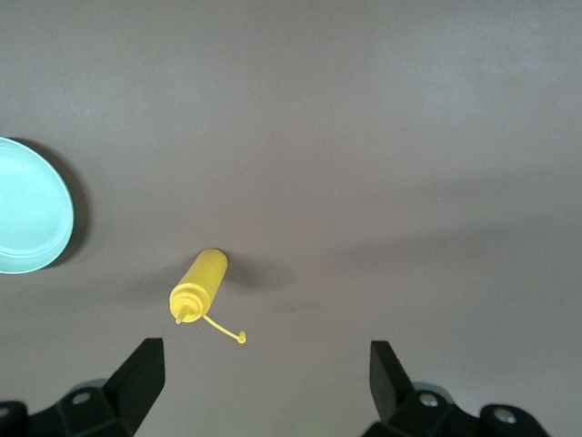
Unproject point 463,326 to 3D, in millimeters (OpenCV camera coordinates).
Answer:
(284, 177, 583)

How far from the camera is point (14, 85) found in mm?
475

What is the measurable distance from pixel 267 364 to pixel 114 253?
0.307m

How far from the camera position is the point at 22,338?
0.569 m

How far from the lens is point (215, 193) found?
518 millimetres

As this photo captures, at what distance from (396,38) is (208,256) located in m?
0.396

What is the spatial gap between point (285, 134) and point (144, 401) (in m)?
0.416

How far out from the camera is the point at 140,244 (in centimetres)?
53.5

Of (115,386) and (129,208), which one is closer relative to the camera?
(115,386)

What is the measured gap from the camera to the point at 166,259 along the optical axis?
54.2 centimetres

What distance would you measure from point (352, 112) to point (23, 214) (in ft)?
1.644

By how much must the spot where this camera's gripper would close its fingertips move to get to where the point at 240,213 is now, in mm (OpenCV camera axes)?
(-68, -69, 362)

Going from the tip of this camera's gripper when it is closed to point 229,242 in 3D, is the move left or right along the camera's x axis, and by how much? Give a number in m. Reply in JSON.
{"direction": "left", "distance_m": 0.086}

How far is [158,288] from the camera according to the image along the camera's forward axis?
554 mm

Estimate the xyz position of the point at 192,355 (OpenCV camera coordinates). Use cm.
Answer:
(-16.8, 22.6, 58.5)

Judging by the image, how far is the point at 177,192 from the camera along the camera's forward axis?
517mm

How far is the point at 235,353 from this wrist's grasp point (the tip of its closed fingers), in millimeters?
460

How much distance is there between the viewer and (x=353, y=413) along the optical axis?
622mm

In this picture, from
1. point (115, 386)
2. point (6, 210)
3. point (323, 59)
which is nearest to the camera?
point (115, 386)

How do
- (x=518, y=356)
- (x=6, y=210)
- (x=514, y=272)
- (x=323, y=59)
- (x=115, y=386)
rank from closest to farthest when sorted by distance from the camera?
(x=115, y=386) → (x=323, y=59) → (x=6, y=210) → (x=514, y=272) → (x=518, y=356)

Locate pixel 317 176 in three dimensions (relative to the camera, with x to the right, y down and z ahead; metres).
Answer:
(0.036, -0.064, 0.514)

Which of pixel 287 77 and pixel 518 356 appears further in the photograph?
pixel 518 356

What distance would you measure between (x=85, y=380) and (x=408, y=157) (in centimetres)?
63.9

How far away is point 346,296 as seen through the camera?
0.563 m

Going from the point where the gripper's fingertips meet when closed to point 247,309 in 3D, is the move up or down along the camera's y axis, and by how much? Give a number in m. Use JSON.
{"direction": "down", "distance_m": 0.083}

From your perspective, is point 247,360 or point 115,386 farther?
point 247,360

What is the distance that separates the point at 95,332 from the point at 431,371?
568 mm
